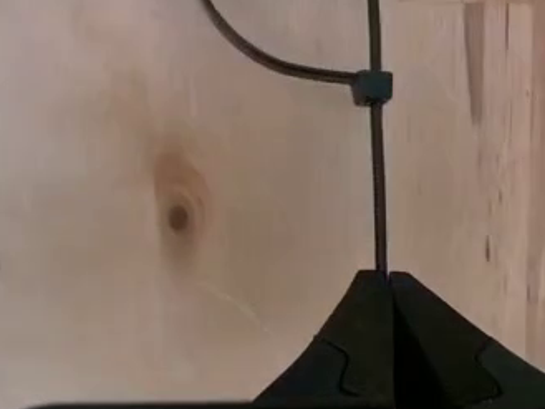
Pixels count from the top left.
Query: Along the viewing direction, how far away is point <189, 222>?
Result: 4.7 inches
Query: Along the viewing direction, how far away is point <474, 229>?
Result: 5.0 inches
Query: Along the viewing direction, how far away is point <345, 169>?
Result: 4.7 inches
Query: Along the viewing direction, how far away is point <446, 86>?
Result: 4.7 inches
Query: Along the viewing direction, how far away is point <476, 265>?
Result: 5.0 inches
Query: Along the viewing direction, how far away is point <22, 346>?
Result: 4.6 inches
